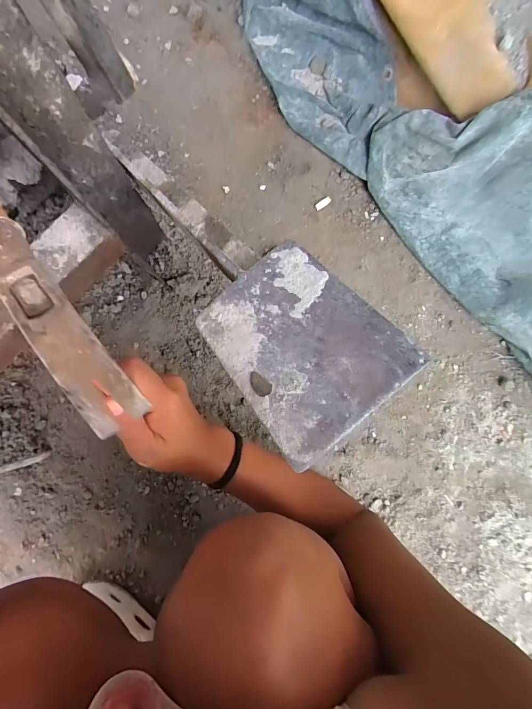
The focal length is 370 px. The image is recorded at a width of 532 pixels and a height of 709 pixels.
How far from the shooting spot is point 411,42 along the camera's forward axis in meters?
0.553

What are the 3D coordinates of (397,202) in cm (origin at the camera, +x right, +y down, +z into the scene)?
(22.6, -26.1, 62.9)

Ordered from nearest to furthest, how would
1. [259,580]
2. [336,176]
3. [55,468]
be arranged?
1. [259,580]
2. [55,468]
3. [336,176]

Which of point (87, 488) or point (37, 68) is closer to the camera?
point (37, 68)

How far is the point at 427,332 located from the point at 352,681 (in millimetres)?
515

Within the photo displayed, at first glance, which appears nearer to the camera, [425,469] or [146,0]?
[425,469]

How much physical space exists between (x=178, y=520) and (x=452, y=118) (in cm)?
77.1

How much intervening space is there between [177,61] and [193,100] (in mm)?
76

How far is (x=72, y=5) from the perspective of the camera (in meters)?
0.347

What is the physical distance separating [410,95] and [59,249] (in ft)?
2.032

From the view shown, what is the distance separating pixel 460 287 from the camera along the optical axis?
0.614 metres

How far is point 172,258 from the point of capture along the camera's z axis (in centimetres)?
59.6

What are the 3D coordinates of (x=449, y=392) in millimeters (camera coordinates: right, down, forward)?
(309, 63, 616)

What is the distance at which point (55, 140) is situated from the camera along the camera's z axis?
31.6 cm

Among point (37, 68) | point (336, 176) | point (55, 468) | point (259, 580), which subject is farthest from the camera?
point (336, 176)

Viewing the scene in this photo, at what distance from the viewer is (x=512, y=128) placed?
1.719ft

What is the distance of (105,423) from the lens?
0.578ft

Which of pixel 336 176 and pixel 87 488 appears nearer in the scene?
pixel 87 488

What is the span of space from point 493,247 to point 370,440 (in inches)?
15.39

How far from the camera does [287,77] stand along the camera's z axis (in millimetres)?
651

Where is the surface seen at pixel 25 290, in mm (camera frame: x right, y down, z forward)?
(-107, -28, 163)

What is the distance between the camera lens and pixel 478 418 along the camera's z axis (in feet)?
1.990

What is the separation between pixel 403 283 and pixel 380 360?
0.403 meters
